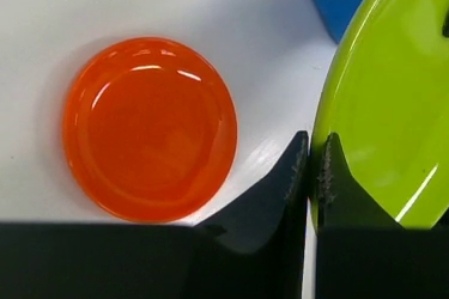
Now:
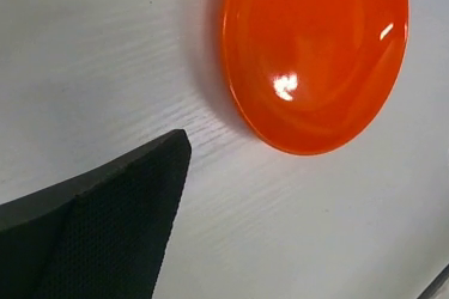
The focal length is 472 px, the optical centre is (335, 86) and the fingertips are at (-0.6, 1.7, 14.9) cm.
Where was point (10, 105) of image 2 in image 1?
out of view
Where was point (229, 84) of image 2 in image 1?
[97, 202]
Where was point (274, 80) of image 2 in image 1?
[135, 183]
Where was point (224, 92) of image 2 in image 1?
[97, 208]
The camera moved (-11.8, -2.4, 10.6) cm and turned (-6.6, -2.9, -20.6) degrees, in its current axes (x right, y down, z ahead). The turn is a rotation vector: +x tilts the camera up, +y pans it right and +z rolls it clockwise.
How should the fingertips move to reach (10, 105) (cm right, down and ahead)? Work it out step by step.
In image 1: out of view, so can't triangulate
Depth by eye ~ 17.8 cm
Right of the camera = (x - centre x) * depth / focal length = (10 - 335) * 17.8 / 472 = -12.3 cm
Down from the camera = (y - centre y) * depth / focal length = (105 - 86) * 17.8 / 472 = 0.7 cm
Offset = (right, down, depth) - fingertips = (-12.3, 0.7, 17.8) - (-0.6, 1.7, 14.9) = (-11.7, -1.0, 2.9) cm
If I closed now, would that point be between the fingertips? no
